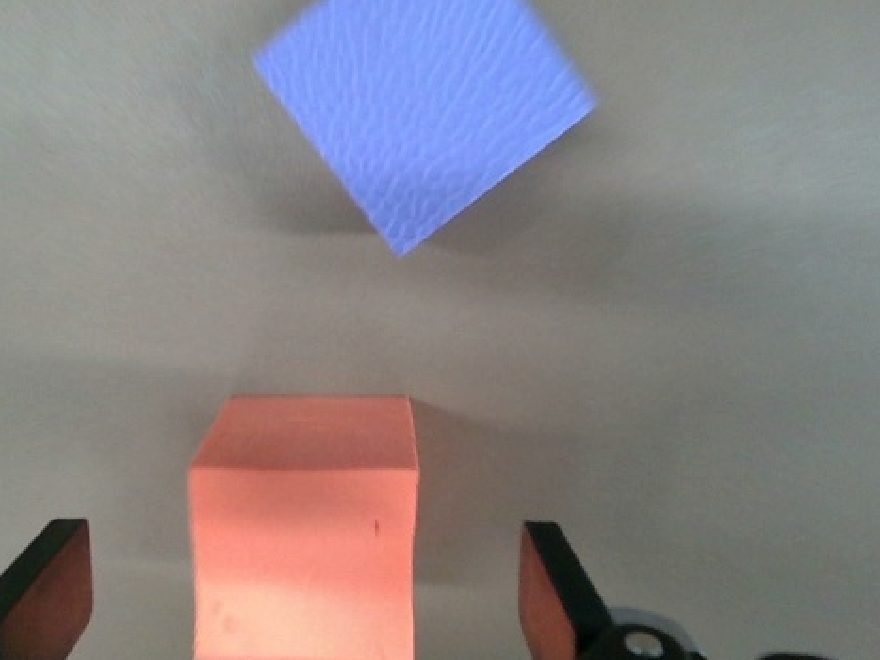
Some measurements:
Under 20 cm from my fingertips to the purple cube? -> Yes.
How far is it, along the gripper's heading, from the fingertips to the orange block? Roughly is fine. Tell me briefly. -> Close to 4 cm.
